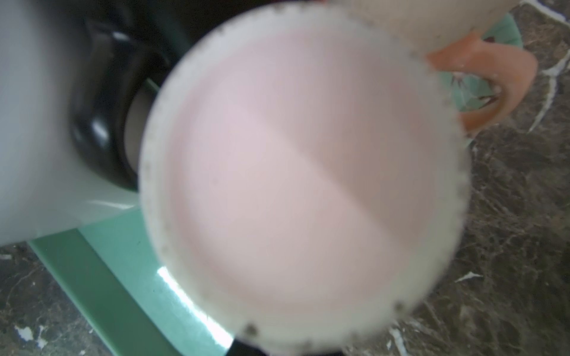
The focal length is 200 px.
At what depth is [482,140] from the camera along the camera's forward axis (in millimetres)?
140

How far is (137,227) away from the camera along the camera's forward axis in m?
0.134

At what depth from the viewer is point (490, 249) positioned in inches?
5.21

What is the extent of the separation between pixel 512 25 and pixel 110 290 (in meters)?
0.301

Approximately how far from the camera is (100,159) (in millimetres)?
61

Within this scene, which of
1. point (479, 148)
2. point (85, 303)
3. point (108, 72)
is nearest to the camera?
point (108, 72)

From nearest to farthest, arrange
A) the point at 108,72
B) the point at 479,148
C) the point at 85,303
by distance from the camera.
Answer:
1. the point at 108,72
2. the point at 85,303
3. the point at 479,148

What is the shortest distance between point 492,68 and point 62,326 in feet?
0.914

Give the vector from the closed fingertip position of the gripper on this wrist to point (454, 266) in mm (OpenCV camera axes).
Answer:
(113, 6, 37)

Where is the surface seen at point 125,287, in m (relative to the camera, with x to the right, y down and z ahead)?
(-0.105, 0.068, 0.131)

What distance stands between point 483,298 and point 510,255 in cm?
3.2

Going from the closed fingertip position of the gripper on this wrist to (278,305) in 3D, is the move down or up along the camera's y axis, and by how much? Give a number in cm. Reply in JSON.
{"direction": "up", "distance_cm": 2.8}

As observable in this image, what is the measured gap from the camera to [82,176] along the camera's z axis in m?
0.067

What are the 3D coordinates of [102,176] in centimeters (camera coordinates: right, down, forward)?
(-6.1, 0.0, 6.6)

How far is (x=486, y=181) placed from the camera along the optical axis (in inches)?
5.38

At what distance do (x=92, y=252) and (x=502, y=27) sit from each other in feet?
0.996

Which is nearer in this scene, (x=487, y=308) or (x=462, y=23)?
(x=462, y=23)

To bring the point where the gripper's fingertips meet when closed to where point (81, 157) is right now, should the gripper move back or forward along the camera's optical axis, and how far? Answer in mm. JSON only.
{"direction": "back", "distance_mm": 32}

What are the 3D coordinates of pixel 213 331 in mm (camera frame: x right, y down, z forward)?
(-46, 92, 126)

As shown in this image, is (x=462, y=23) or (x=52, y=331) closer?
(x=462, y=23)

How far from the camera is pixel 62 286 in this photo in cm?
11.7

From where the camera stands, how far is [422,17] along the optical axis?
6.5 centimetres

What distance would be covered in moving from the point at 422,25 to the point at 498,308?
0.169m

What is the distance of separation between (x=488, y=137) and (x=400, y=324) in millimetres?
135

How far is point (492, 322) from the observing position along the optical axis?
0.420 ft

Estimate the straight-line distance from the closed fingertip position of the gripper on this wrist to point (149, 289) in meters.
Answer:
0.097
